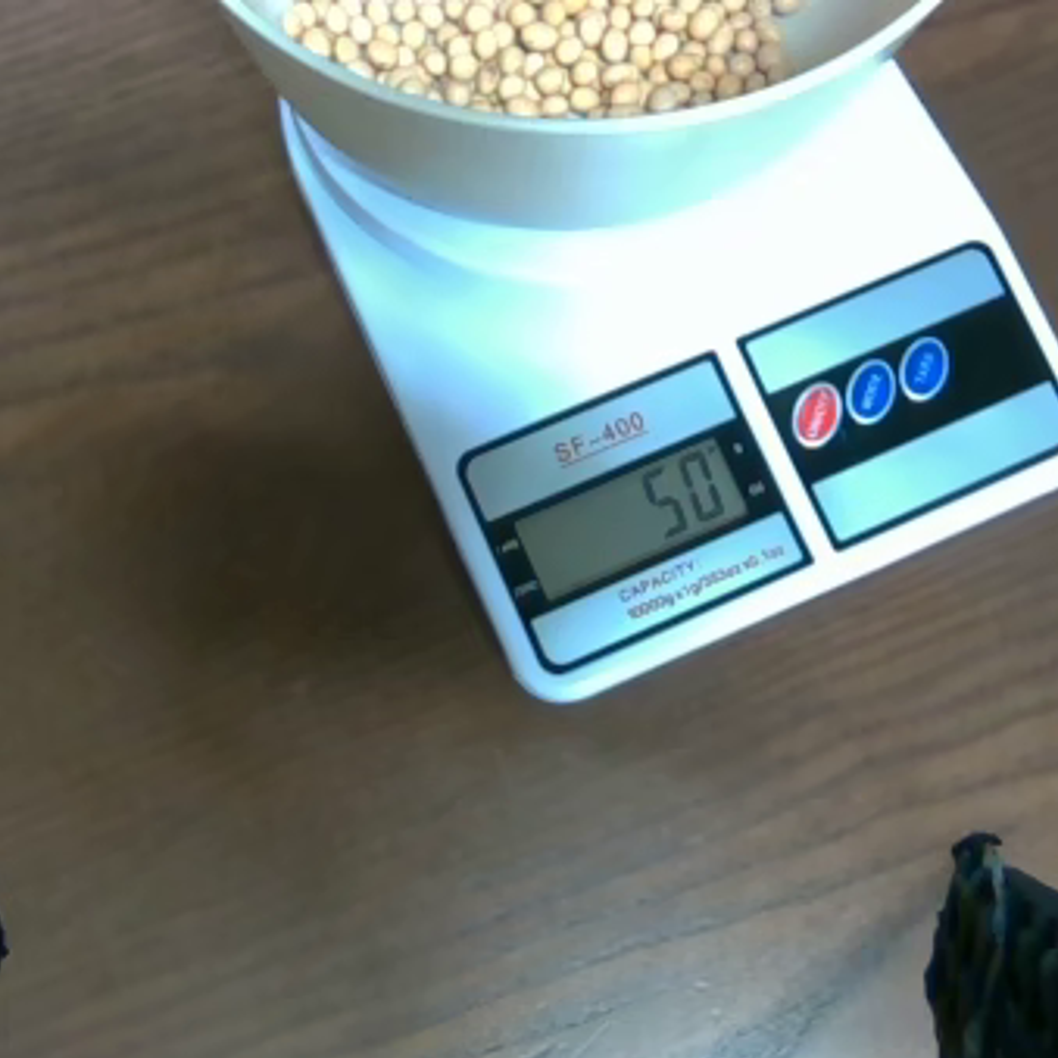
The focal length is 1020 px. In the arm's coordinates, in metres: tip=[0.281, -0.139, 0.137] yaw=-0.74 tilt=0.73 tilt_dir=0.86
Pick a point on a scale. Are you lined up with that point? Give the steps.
Scale: pixel (734, 391)
Where the gripper would land, going straight down: (477, 876)
Error right in the image ~ 0.060 m
Error up in the image ~ 0.111 m
Image right, in the arm's axes = (cos(yaw), sin(yaw)) = (cos(-0.74), sin(-0.74)) = (0.738, -0.674)
Image up, in the arm's axes = (-sin(yaw), cos(yaw)) = (0.674, 0.738)
Move = error right * image right + error up * image up = 0.060 * (0.738, -0.674) + 0.111 * (0.674, 0.738) = (0.119, 0.041) m
Target = tip + move = (0.281, -0.139) + (0.119, 0.041) = (0.400, -0.098) m
Length of the move = sqrt(0.119**2 + 0.041**2) = 0.126 m
Lined up (within 0.02 m)? 0.126 >= 0.02, so no
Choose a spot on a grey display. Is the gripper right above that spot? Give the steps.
Grey display: pixel (672, 497)
Where the gripper would land, going straight down: (477, 876)
Error right in the image ~ 0.044 m
Error up in the image ~ 0.085 m
Image right, in the arm's axes = (cos(yaw), sin(yaw)) = (cos(-0.74), sin(-0.74)) = (0.738, -0.674)
Image up, in the arm's axes = (-sin(yaw), cos(yaw)) = (0.674, 0.738)
Move = error right * image right + error up * image up = 0.044 * (0.738, -0.674) + 0.085 * (0.674, 0.738) = (0.090, 0.033) m
Target = tip + move = (0.281, -0.139) + (0.090, 0.033) = (0.371, -0.106) m
Length of the move = sqrt(0.090**2 + 0.033**2) = 0.096 m
Lined up (within 0.02 m)? 0.096 >= 0.02, so no
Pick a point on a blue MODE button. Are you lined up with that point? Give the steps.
Blue MODE button: pixel (922, 369)
Where the gripper would land, going straight down: (477, 876)
Error right in the image ~ 0.104 m
Error up in the image ~ 0.117 m
Image right, in the arm's axes = (cos(yaw), sin(yaw)) = (cos(-0.74), sin(-0.74)) = (0.738, -0.674)
Image up, in the arm's axes = (-sin(yaw), cos(yaw)) = (0.674, 0.738)
Move = error right * image right + error up * image up = 0.104 * (0.738, -0.674) + 0.117 * (0.674, 0.738) = (0.156, 0.016) m
Target = tip + move = (0.281, -0.139) + (0.156, 0.016) = (0.437, -0.123) m
Length of the move = sqrt(0.156**2 + 0.016**2) = 0.157 m
Lined up (within 0.02 m)? 0.157 >= 0.02, so no
